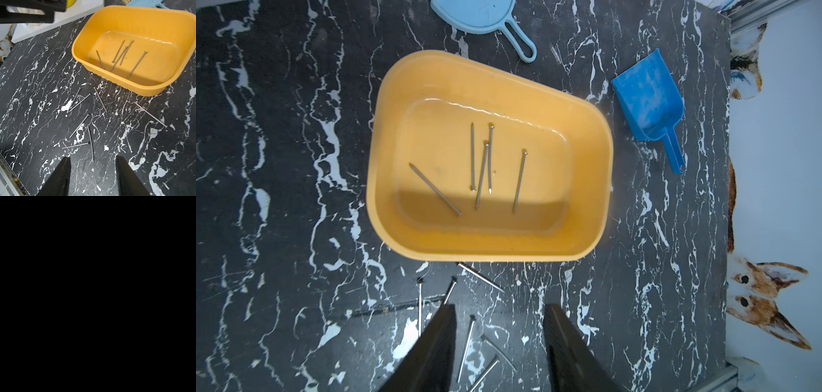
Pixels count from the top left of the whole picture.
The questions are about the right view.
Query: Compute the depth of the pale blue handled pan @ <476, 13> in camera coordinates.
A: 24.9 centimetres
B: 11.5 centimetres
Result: A
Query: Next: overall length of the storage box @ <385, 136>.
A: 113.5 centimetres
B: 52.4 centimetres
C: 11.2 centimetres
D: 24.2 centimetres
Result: D
